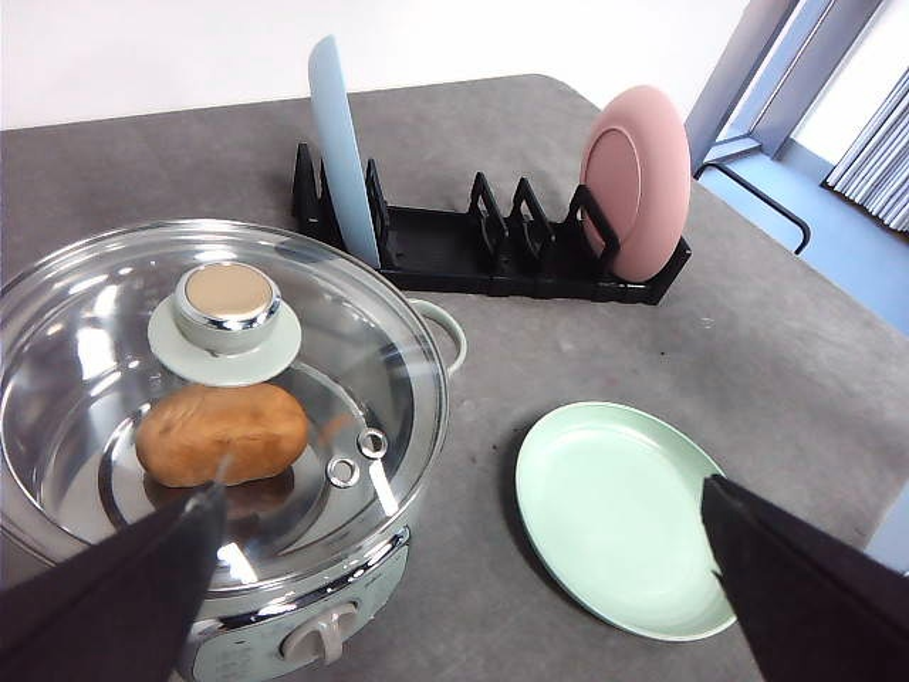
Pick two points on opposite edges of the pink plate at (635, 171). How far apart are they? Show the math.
Real size ≈ 19.3 cm
Edges: (635, 87), (635, 280)
Apparent size = 280 - 87 = 193 px
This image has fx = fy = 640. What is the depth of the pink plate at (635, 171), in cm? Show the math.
Distance from the camera = focal length × real size / apparent size = 640 × 19.3 / 193 = 64.0 cm
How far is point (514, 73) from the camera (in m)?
1.115
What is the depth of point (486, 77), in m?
1.068
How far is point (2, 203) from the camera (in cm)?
56.8
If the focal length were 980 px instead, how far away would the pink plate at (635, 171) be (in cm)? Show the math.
Distance from the camera = focal length × real size / apparent size = 980 × 19.3 / 193 = 98.0 cm
